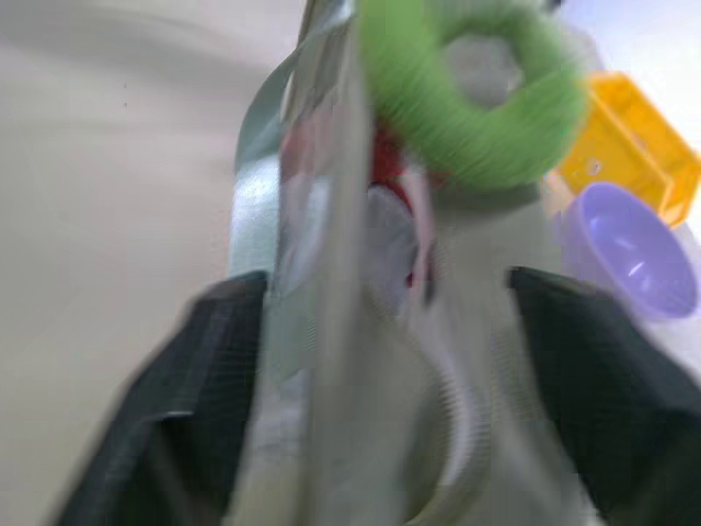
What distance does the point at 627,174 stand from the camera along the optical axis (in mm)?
434

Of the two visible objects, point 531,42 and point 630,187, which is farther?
point 630,187

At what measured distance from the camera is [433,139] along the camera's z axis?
0.388ft

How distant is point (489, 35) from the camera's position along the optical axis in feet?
0.432

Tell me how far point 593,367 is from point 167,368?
0.222ft

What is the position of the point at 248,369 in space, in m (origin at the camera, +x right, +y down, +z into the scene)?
(-0.018, 0.020, 0.079)

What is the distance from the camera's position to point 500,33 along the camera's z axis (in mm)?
133

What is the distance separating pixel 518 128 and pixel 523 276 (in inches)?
1.86

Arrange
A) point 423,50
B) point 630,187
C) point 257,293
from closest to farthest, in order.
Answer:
point 257,293
point 423,50
point 630,187

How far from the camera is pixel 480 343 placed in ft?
0.362

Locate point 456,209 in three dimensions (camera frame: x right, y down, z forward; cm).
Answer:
(3.4, -1.6, 13.3)

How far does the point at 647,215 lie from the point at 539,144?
36.9 cm

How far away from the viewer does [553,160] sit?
126 mm

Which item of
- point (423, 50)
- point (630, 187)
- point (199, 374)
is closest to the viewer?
point (199, 374)

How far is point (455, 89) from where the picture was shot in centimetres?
12.1

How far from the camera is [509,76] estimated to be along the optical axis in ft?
0.430

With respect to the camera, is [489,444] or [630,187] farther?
[630,187]

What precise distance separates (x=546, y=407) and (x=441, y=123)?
7.6 cm

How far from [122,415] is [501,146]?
0.110 m

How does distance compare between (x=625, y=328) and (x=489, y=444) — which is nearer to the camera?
(x=625, y=328)

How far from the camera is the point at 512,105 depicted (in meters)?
0.123

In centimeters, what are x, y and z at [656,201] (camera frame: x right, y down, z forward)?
(30.8, -6.1, 42.2)
